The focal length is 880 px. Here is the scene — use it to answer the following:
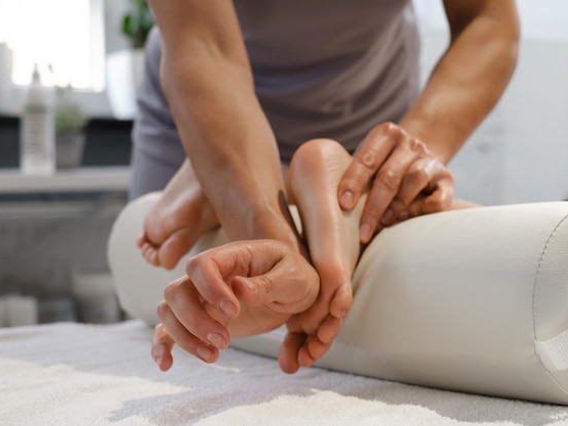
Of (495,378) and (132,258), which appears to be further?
(132,258)

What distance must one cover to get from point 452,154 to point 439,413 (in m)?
0.47

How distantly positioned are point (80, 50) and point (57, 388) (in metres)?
2.34

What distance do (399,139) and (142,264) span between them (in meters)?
0.49

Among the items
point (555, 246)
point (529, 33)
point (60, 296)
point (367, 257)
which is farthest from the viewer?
point (60, 296)

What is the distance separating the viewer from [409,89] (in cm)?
158

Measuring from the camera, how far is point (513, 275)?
30.8 inches

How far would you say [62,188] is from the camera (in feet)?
7.90

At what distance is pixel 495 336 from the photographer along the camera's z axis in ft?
2.59

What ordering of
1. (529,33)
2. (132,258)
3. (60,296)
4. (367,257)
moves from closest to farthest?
(367,257) < (132,258) < (529,33) < (60,296)

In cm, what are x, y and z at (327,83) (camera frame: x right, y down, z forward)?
(7, -21, 145)

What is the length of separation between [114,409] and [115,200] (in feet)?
7.04

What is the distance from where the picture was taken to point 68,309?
2687 mm

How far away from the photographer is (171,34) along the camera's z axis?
112cm

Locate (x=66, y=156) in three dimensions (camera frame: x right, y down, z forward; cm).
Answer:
(-63, -16, 255)

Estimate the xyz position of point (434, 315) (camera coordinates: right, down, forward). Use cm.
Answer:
(14, 10, 84)

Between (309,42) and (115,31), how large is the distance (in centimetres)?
179

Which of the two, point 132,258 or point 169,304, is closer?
point 169,304

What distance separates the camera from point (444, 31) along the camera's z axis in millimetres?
2392

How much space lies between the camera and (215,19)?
1.10 metres

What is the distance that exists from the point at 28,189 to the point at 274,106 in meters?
1.12

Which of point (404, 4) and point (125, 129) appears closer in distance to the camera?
point (404, 4)

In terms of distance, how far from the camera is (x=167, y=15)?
1127 millimetres
